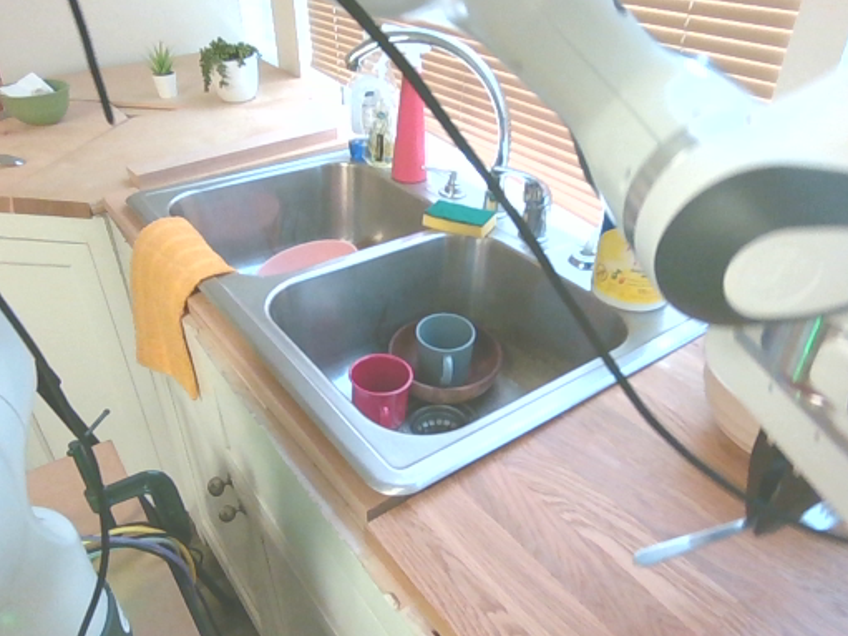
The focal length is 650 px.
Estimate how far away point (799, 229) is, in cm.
27.0
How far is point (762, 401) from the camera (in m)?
0.44
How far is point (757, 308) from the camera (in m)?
0.29
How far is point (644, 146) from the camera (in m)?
0.33
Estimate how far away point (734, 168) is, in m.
0.28
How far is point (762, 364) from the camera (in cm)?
43.4
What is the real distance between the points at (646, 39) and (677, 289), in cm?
14.6
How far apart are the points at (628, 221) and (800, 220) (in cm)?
8.1
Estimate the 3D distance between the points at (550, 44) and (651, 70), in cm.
6.2
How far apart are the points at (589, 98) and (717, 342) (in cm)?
21.8
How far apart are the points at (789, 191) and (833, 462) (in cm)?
19.6
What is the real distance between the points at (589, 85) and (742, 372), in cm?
23.1
